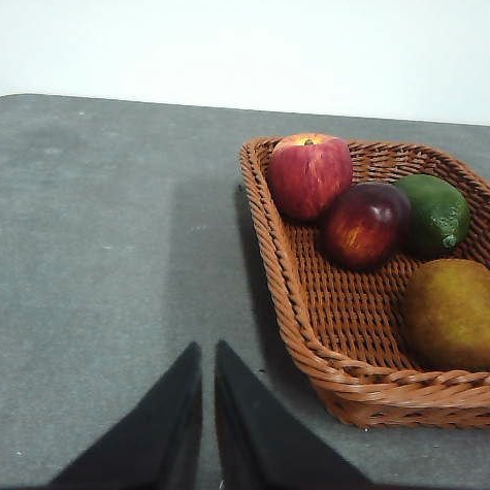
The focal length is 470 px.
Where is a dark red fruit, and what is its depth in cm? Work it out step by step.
Pixel: (363, 224)
Edge pixels: (332, 260), (401, 190)
Size in pixels = sqrt((401 - 332)**2 + (260 - 190)**2) = 98 px
Actual size ~ 6.9 cm
Distance = focal length * actual size / size in pixels = 470 * 6.9 / 98 = 33.1 cm
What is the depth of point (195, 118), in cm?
66.1
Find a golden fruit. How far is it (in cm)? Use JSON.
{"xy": [461, 315], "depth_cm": 24.9}
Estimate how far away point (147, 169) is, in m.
0.499
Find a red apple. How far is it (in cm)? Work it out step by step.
Pixel: (309, 175)
Edge pixels: (309, 134), (309, 220)
Size in pixels = 220 - 134 = 86 px
Actual size ~ 7.0 cm
Distance = focal length * actual size / size in pixels = 470 * 7.0 / 86 = 38.3 cm
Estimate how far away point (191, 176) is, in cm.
49.2
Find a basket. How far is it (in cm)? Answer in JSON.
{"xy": [305, 334], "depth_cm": 21.2}
